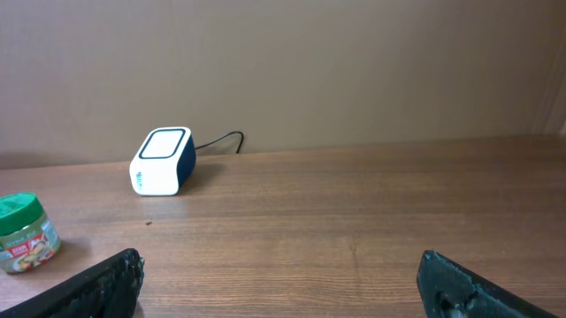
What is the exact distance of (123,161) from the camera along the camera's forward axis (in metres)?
0.682

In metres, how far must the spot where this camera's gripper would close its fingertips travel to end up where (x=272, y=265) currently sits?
0.265

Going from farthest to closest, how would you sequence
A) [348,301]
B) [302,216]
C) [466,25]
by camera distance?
[466,25] > [302,216] > [348,301]

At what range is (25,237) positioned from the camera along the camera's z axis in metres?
0.351

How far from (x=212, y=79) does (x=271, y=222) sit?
1.086ft

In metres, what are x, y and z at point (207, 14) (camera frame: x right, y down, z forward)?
(-0.137, -0.269, 0.535)

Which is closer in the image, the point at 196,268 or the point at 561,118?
the point at 196,268

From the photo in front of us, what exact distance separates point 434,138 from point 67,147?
841 mm

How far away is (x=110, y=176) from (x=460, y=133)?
2.464 feet

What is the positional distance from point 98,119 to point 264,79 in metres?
0.387

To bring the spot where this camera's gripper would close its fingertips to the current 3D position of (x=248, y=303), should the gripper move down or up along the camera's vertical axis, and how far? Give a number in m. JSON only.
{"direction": "down", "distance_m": 0.117}

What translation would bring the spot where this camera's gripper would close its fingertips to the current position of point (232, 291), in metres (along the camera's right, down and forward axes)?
(-0.052, 0.111, 0.217)

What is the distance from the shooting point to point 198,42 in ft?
1.831

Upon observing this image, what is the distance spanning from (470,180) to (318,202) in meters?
0.255

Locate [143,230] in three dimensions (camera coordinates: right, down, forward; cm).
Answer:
(-20.3, 10.7, 42.5)

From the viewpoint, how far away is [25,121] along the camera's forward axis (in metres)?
0.648

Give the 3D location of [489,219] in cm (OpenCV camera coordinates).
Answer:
(28.1, 8.3, 38.2)

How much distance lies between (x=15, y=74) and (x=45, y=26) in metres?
0.137

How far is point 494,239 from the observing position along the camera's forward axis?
13.70 inches

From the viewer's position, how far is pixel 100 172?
0.621 m

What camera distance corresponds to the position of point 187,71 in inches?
22.96

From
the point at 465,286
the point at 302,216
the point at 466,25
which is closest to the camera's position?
the point at 465,286

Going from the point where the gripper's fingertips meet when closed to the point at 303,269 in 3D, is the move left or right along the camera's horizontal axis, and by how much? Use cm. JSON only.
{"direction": "right", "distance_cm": 2.7}

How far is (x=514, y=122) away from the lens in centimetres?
59.6

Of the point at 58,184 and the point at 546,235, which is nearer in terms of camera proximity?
the point at 546,235

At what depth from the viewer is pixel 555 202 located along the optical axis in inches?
15.86

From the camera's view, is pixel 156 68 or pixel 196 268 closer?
pixel 196 268
